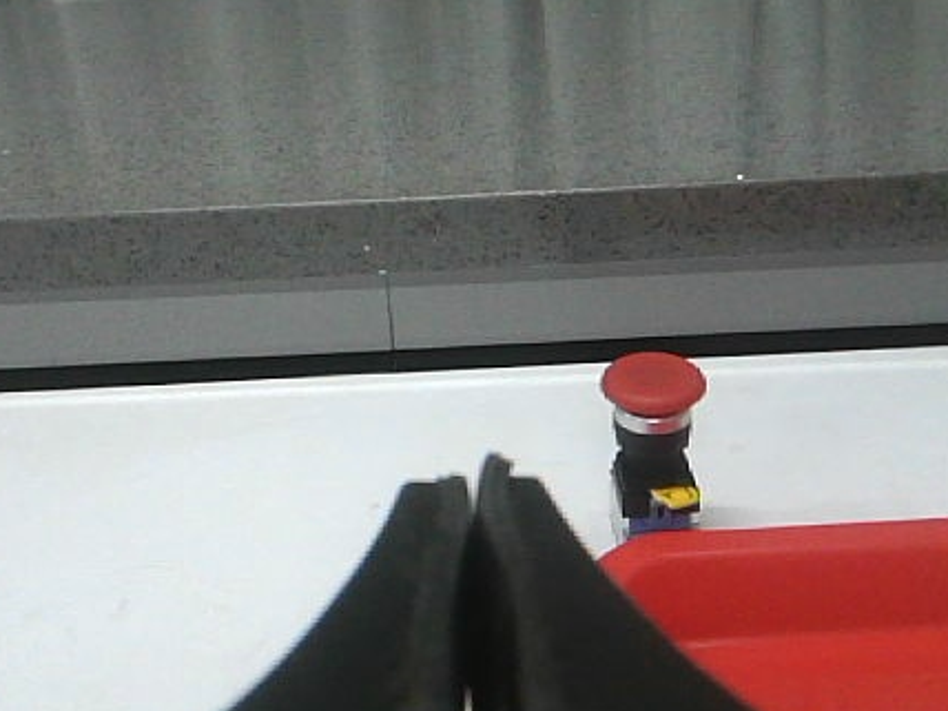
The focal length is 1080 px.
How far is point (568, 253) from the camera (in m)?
0.539
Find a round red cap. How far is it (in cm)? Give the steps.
Location: (647, 382)
Opposite edges: (601, 385), (705, 385)
Size in the image = 705 − 601 = 104 px
Actual size ≈ 3.7 cm
Depth = focal length × actual size / size in the image = 1080 × 3.7 / 104 = 38.4 cm
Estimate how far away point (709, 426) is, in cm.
50.9
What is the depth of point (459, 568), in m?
0.103
